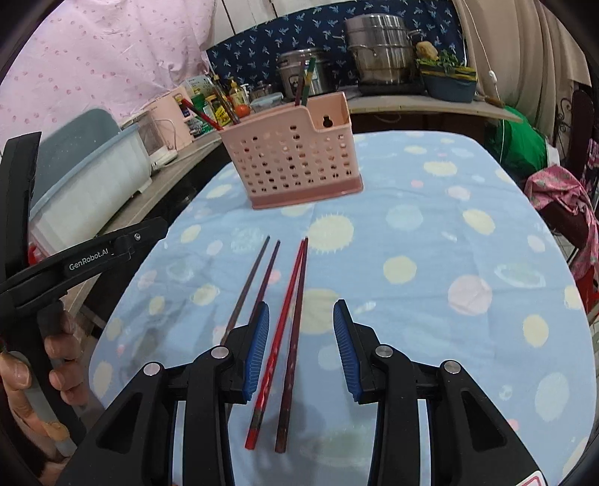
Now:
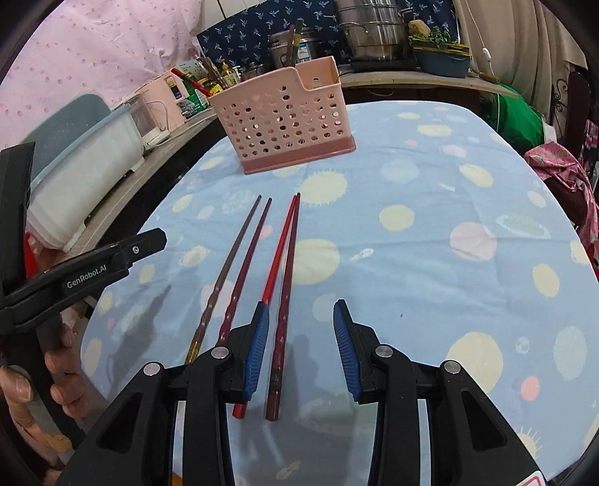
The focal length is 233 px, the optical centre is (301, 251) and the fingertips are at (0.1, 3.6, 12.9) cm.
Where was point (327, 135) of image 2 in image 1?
[335, 176]
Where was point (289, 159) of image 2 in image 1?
[297, 198]
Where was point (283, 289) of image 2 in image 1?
[291, 338]
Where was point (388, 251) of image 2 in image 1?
[389, 305]
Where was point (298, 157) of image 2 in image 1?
[307, 196]
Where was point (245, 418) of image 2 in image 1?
[255, 449]
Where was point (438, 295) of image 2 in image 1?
[432, 348]
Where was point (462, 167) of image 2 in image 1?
[465, 213]
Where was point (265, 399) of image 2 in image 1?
[274, 437]
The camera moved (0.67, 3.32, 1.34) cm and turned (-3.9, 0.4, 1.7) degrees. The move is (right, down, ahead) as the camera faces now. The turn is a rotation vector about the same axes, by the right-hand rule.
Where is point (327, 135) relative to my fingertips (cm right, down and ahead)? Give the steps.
In image 1: (335, 176)
Lens distortion: too large to triangulate
Depth ≈ 30.0 cm
Right of the camera ≈ 3.7 cm
Down from the camera ≈ -16.5 cm
Offset = (right, down, depth) − fingertips = (3.7, -16.5, 30.0) − (0.1, 3.6, 12.9) = (3.6, -20.1, 17.1) cm
Would closing now pinch that exact spot? no
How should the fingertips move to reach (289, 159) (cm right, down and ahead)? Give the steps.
In image 1: (297, 198)
Lens distortion: too large to triangulate
Depth ≈ 33.2 cm
Right of the camera ≈ -1.8 cm
Down from the camera ≈ -13.8 cm
Offset = (right, down, depth) − fingertips = (-1.8, -13.8, 33.2) − (0.1, 3.6, 12.9) = (-1.9, -17.4, 20.3) cm
Would closing now pinch that exact spot? no
